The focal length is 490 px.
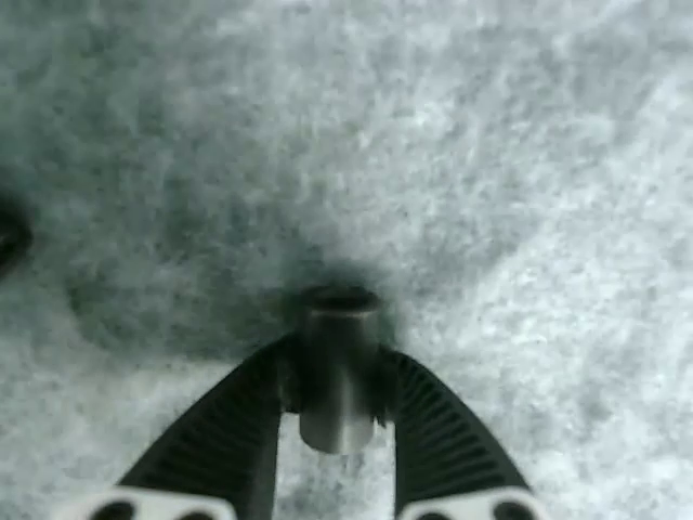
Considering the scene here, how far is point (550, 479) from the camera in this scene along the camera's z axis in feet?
0.417

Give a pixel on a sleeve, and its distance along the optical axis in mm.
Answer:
(337, 395), 105 mm

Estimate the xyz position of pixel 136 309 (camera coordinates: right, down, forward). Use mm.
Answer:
(-51, 11, 112)

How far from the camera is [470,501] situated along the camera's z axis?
0.074 metres

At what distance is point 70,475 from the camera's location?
130mm

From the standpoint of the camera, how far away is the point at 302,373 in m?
0.108

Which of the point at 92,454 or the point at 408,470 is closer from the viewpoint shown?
the point at 408,470

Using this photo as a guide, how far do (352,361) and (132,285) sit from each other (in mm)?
52

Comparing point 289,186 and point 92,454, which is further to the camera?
point 92,454

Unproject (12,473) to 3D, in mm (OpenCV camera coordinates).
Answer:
(-94, 58, 131)

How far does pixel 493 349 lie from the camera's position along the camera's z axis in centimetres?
11.4

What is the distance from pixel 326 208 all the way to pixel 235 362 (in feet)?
0.144

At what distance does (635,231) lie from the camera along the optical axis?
10.3 cm

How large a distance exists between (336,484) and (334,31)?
0.354 feet

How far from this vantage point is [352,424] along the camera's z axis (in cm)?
10.7

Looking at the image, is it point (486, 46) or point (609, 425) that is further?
point (609, 425)

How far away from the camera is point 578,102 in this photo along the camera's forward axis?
3.73 inches

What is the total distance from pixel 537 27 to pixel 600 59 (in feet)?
0.044
